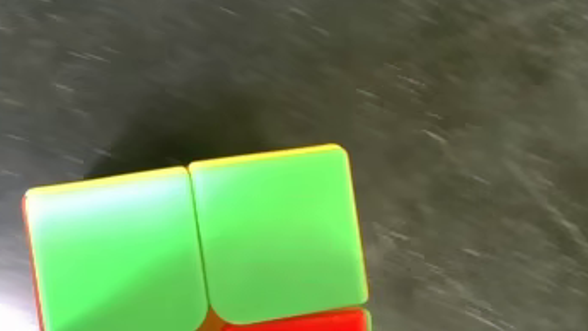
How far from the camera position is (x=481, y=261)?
0.15 metres

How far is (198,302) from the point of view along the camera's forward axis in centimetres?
8.8

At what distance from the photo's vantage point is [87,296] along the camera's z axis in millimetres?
84

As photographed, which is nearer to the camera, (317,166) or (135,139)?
(317,166)

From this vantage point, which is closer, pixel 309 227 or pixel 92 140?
pixel 309 227

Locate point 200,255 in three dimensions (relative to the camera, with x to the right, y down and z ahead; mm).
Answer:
(-15, 14, 89)

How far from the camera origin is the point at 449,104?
15.1 cm

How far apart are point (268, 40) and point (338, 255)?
0.07m

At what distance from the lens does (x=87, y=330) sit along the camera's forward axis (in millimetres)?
84

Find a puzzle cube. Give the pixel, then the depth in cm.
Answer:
(200,313), 8.8 cm

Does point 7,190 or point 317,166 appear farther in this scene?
point 7,190

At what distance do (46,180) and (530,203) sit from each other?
0.12 m

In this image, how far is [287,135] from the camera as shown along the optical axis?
0.14 m

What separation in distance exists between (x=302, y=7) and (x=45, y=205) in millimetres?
85

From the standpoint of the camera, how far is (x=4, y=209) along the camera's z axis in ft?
0.41

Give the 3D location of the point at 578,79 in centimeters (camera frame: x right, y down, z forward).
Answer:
(7.5, -2.3, 16.0)

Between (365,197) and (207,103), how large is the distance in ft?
0.15

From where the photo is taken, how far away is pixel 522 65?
0.16m
